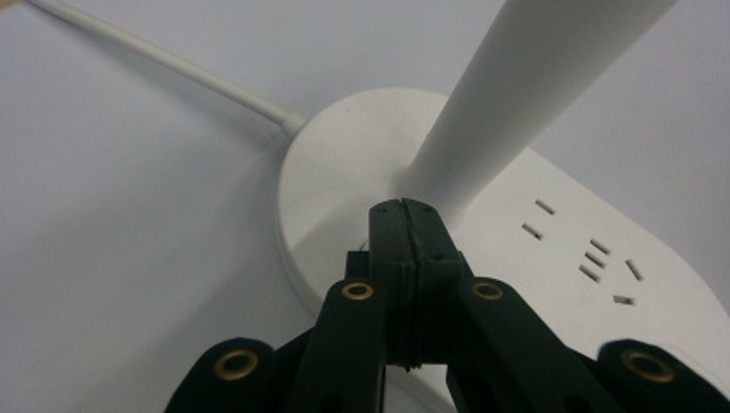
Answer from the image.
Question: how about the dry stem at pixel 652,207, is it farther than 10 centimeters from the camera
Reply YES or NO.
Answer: not visible

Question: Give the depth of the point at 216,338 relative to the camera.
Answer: 12.6 centimeters

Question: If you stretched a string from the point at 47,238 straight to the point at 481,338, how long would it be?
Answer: 14.7 centimeters

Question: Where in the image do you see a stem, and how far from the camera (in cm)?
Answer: 517,95, 7.2 centimeters

